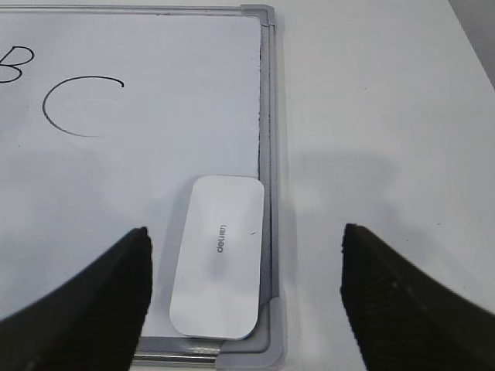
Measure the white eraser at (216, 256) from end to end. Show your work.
True size ≈ 13.2 cm
Edge pixels: (212, 337), (222, 175)
Size in the image = √((222 − 212)² + (337 − 175)²) = 162 px
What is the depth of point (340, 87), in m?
0.43
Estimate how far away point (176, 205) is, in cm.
34.0
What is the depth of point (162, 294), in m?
0.29
